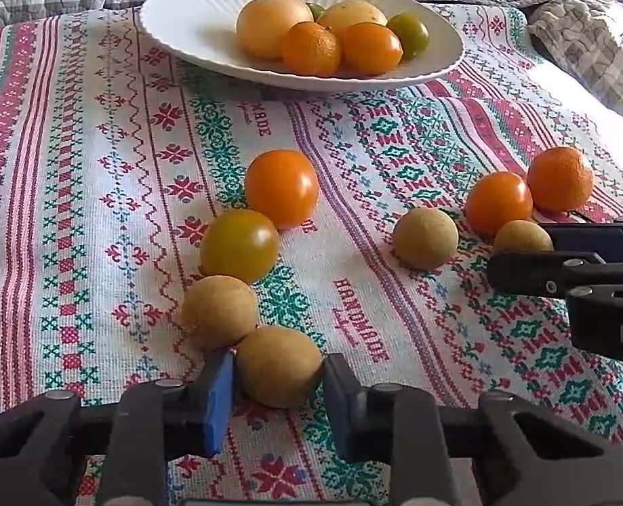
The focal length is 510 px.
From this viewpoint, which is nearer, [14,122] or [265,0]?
[14,122]

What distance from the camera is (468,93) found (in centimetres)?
33.4

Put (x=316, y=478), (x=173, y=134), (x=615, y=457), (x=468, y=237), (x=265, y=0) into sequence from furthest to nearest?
(x=265, y=0), (x=173, y=134), (x=468, y=237), (x=316, y=478), (x=615, y=457)

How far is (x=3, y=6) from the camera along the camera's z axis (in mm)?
324

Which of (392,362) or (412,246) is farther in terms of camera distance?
(412,246)

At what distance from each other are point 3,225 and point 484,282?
0.210 meters

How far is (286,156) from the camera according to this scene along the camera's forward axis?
0.216 meters

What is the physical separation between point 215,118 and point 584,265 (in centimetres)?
19.4

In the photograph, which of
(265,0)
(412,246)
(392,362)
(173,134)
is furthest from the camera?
(265,0)

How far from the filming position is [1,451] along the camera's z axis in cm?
7.1

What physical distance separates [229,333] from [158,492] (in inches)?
3.89

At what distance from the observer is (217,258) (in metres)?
0.182

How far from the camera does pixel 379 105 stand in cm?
28.2

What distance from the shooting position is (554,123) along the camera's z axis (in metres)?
0.314

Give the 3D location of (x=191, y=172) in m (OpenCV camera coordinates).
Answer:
(-0.058, -0.039, 0.240)

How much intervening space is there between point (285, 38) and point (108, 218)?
160 millimetres

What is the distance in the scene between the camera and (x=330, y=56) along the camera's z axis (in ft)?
0.921

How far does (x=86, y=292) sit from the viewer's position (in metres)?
0.172

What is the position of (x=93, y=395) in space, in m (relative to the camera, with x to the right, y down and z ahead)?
(-0.069, 0.046, 0.147)

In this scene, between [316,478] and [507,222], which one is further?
[507,222]

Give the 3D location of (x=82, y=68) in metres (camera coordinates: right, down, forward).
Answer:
(-0.144, -0.118, 0.283)

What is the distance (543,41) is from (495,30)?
2.05 inches

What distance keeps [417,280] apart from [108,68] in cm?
22.5
